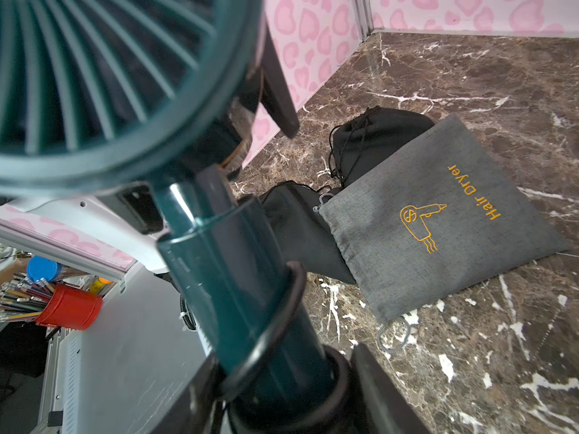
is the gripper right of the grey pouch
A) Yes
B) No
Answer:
B)
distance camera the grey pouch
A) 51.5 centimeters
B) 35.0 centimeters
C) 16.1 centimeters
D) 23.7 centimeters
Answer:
B)
